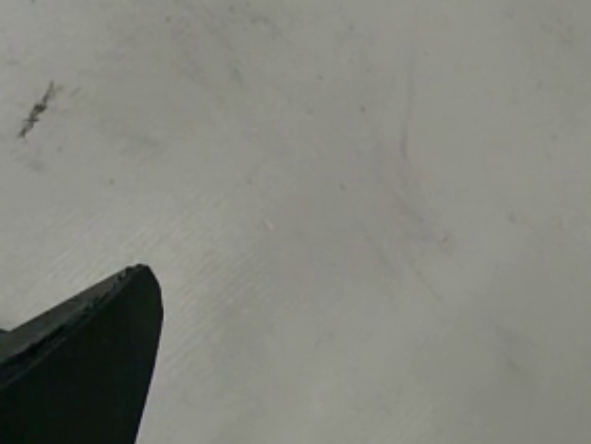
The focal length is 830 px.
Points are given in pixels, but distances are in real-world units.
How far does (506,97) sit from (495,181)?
4.4 centimetres

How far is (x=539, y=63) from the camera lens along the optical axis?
40.8cm

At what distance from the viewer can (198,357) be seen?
36.5cm

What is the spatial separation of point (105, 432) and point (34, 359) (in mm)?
28

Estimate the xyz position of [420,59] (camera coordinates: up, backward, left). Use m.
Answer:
(0.080, -0.402, -0.062)

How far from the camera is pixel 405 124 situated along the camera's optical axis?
1.296 feet

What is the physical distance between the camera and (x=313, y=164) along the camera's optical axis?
38.7cm

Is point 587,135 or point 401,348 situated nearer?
point 401,348

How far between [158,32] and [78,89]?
0.045 m

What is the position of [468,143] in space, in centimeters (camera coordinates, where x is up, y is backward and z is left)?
(3.8, -39.6, -8.5)

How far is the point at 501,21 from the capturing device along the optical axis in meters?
0.411

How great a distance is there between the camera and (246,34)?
0.396 metres

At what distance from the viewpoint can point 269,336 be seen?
0.370 metres

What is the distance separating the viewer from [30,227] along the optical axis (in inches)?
14.56

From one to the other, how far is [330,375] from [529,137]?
0.152m

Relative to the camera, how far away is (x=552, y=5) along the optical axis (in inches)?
16.38

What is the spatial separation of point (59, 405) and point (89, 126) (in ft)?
0.922

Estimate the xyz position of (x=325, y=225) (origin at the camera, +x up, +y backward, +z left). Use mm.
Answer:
(-1, -382, -15)

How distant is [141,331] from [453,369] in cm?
25.3
